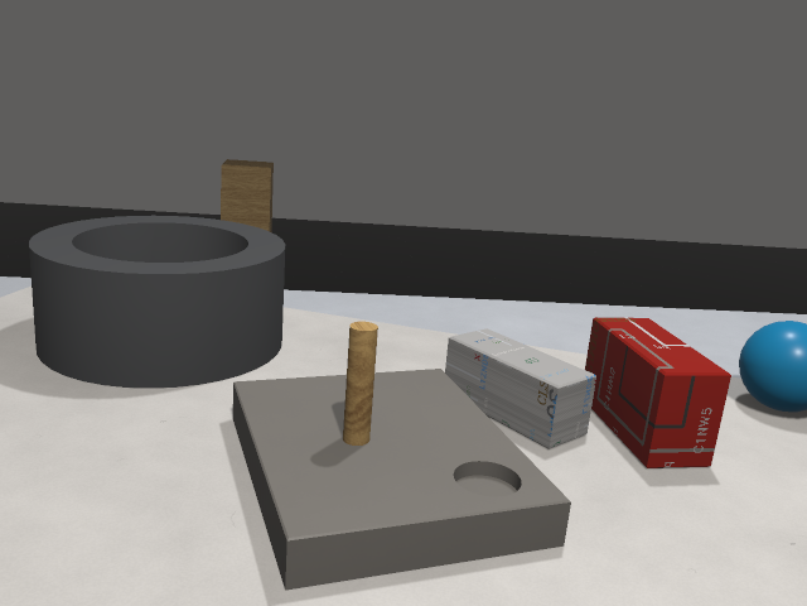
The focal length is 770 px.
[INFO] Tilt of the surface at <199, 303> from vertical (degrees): 0°
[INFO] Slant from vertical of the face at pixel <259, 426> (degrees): 90°
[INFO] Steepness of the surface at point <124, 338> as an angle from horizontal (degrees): 90°
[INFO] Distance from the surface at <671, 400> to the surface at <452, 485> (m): 0.094 meters
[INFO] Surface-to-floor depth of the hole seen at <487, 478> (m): 0.005 meters
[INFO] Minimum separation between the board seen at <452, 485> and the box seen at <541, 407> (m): 0.008 meters
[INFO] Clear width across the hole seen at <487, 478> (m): 0.021 meters
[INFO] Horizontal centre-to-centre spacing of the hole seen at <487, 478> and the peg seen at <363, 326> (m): 0.045 meters
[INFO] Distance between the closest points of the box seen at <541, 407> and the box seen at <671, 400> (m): 0.012 meters
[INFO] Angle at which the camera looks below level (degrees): 17°
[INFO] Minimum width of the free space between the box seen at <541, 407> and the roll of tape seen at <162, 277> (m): 0.080 meters
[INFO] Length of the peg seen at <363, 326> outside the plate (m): 0.039 meters
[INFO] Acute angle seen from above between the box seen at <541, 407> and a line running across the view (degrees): 50°
